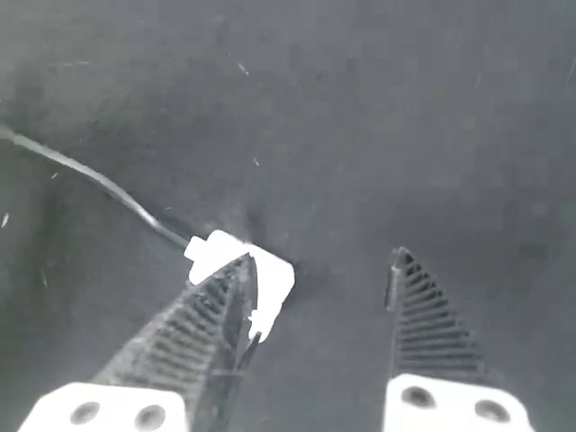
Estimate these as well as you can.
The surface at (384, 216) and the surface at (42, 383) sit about 208 millimeters from each other.
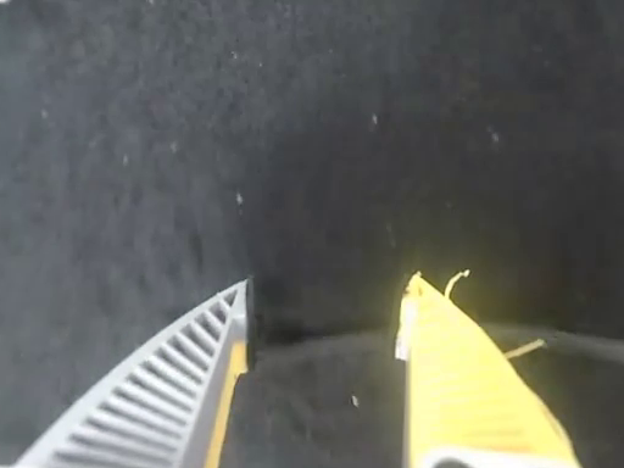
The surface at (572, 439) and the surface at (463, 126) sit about 86 millimeters from each other.
